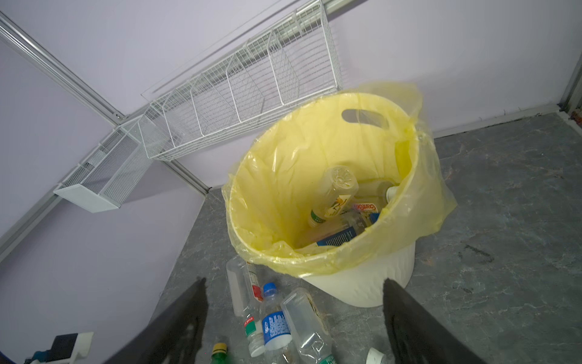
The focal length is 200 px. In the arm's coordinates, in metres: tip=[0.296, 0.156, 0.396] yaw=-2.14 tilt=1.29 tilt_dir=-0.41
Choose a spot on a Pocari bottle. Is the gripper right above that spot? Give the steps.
Pocari bottle: at (282, 349)
Where the gripper would land: (400, 363)
Gap right in the picture ≈ -0.222 m
Gap up in the picture ≈ 0.029 m
Picture right, in the arm's axes = (cos(yaw), sin(yaw)) = (cos(-2.14), sin(-2.14)) = (-0.539, -0.842)
Picture up, in the arm's axes = (-sin(yaw), cos(yaw)) = (0.842, -0.539)
Move = gap right × picture right + gap up × picture up = -0.222 × (-0.539, -0.842) + 0.029 × (0.842, -0.539) = (0.144, 0.171) m
New position = tip + move = (0.296, 0.156) + (0.144, 0.171) = (0.440, 0.327) m
Distance to move = √(0.144² + 0.171²) = 0.224 m
Lined up (within 0.02 m)? 0.224 ≥ 0.02, so no
